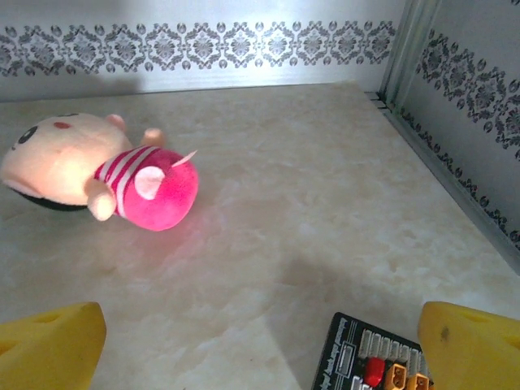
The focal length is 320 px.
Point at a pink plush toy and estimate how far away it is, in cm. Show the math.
Pixel: (97, 171)
Endpoints: (11, 145), (197, 187)
Apparent size = sqrt((197 - 11)^2 + (187 - 145)^2) = 191 px
Real size: about 17.2 cm
Depth = focal length * real size / apparent size = 320 * 17.2 / 191 = 28.8 cm
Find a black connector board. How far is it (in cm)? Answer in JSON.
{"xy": [374, 361], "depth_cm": 22.4}
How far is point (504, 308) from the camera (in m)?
0.279
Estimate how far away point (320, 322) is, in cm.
26.6
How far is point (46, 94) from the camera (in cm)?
51.4
